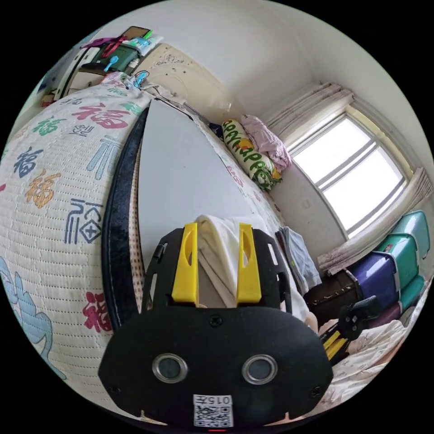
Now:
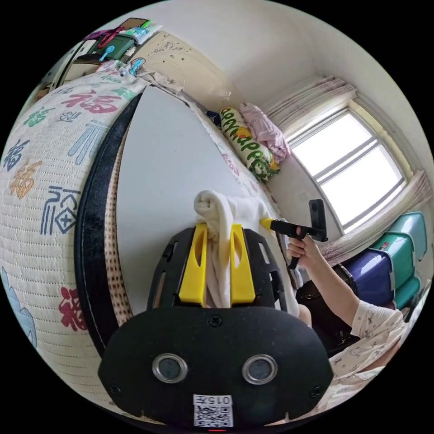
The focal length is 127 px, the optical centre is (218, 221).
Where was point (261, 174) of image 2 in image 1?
[263, 183]
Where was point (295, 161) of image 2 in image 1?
[297, 169]
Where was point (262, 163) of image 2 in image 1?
[265, 173]
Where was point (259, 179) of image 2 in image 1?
[262, 188]
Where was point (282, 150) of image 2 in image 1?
[283, 159]
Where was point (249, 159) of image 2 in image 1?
[252, 170]
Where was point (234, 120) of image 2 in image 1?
[236, 132]
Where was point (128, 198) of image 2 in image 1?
[148, 212]
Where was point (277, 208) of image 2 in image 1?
[281, 216]
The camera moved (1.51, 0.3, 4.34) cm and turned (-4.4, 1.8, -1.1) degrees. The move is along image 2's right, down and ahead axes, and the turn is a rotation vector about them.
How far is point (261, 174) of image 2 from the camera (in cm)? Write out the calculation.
In image 1: (263, 183)
Lens distortion: small
With the camera's turn undone = (263, 183) rotated by (4.4, -1.8, 1.1) degrees = (260, 173)
Disparity in x = 260 - 261 = -1 px, too small to triangulate
Estimated depth ≈ 201.5 cm
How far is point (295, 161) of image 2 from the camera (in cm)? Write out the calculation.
In image 1: (297, 169)
Lens distortion: too large to triangulate
Estimated depth ≈ 199.6 cm
